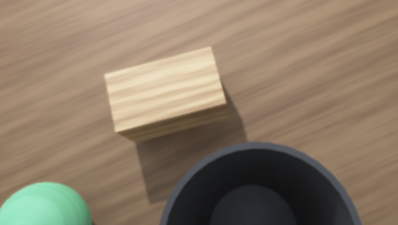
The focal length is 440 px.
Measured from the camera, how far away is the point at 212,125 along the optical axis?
31.1 centimetres

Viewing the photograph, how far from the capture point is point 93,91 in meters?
0.324

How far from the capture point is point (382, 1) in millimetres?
317

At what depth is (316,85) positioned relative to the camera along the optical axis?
0.310 m

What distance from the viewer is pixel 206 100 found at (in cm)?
26.3

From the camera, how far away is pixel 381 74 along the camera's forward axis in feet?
1.007

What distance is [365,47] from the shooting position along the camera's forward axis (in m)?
0.311

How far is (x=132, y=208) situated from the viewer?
306 millimetres
